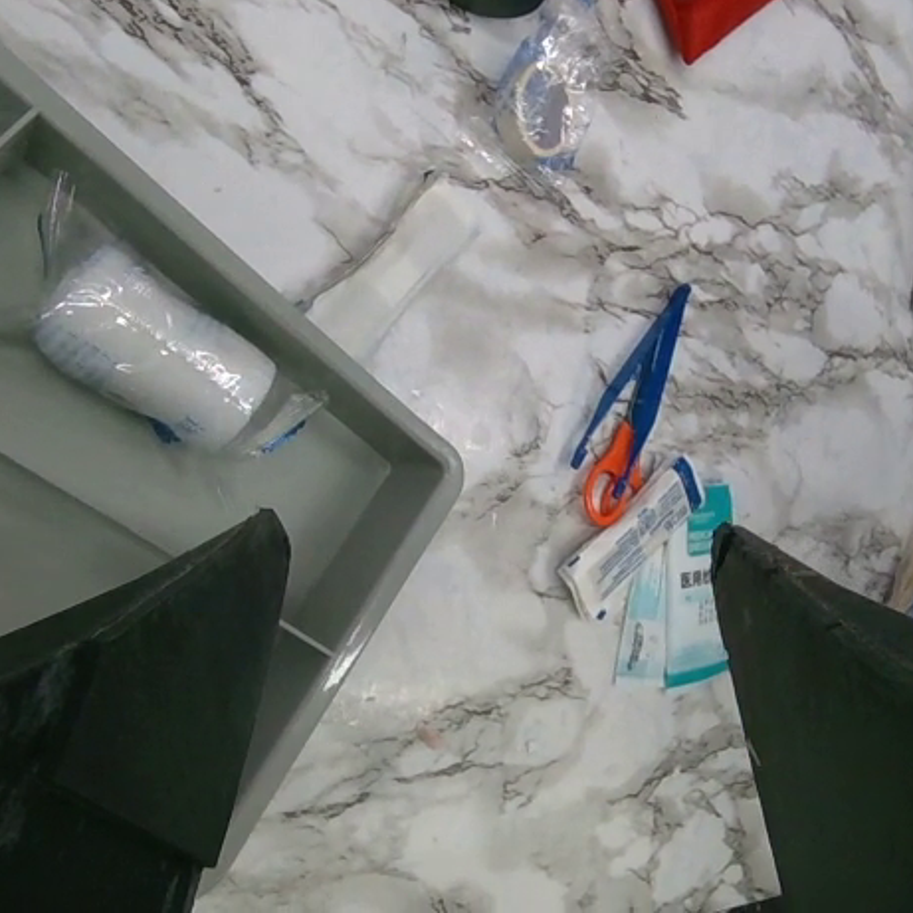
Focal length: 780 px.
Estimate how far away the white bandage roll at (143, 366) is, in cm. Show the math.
Actual span ~ 3.1 cm
Opposite edges: (119, 402), (188, 303)
Span in the image = sqrt((188 - 119)**2 + (402 - 303)**2) = 121 px
Depth = focal length * actual span / span in the image = 780 * 3.1 / 121 = 20.0 cm
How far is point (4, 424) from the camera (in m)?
0.20
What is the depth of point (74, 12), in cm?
20.9
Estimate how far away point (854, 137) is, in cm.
46.0
